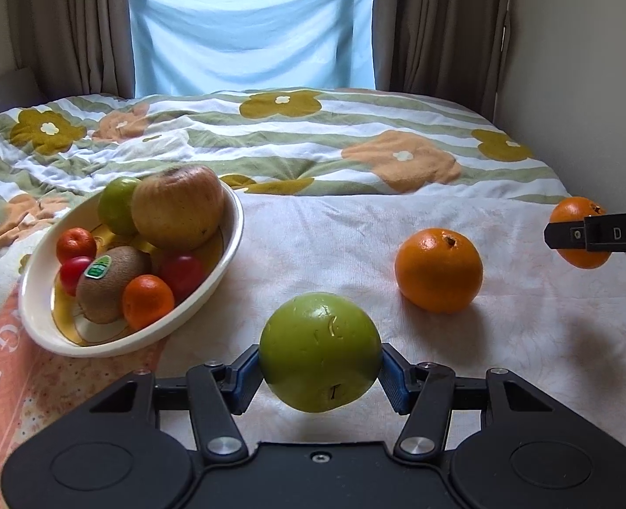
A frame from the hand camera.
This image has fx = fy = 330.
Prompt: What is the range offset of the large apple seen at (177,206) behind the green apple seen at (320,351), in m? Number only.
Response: 0.097

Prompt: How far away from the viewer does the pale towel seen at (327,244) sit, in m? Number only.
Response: 0.258

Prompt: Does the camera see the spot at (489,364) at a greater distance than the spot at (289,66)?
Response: No

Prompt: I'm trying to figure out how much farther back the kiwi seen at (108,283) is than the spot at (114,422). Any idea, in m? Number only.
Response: 0.119

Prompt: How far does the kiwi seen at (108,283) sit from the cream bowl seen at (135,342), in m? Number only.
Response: 0.049

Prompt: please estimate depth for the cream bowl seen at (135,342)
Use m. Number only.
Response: 0.157

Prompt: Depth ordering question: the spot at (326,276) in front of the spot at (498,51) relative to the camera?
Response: Yes

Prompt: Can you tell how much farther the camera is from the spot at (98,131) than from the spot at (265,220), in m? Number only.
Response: 0.651

